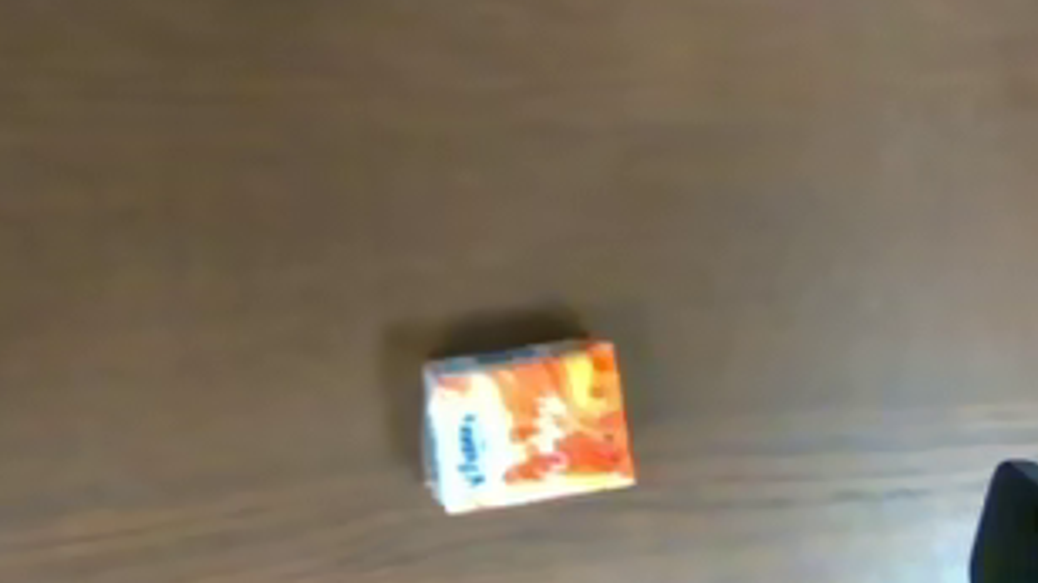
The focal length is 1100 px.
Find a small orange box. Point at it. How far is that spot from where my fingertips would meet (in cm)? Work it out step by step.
Where the fingertips would meet: at (436, 530), depth ~ 9.5 cm
Small orange box: at (524, 409), depth ~ 41.3 cm
Ahead = object depth - fingertip depth = 41.3 - 9.5 = 31.8 cm
Right of the fingertips ~ 3.0 cm
Down from the fingertips ~ 6.6 cm
Straight-line distance = sqrt(ahead**2 + right**2 + down**2) = sqrt(31.8**2 + 3.0**2 + 6.6**2) = 32.6 cm
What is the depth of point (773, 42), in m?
0.477
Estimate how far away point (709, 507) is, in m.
0.450
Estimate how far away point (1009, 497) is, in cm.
9.2
